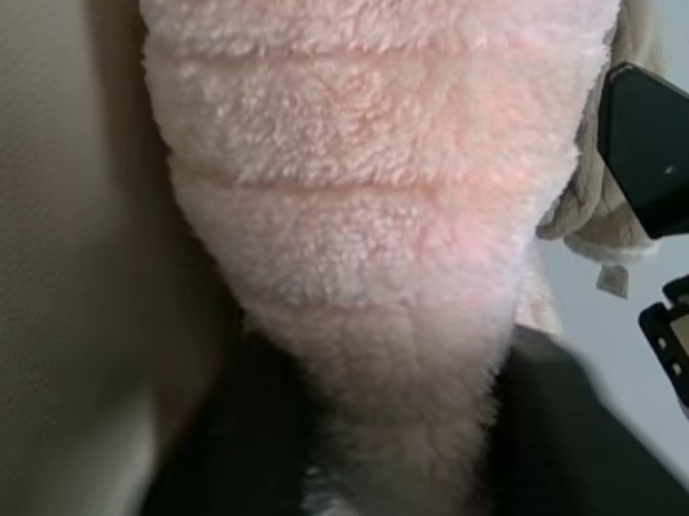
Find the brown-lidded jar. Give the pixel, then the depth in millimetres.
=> This photo doesn't show any brown-lidded jar.
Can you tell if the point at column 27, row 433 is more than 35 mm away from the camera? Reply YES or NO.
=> YES
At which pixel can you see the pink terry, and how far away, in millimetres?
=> column 372, row 194, 66 mm
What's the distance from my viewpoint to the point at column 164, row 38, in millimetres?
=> 69 mm
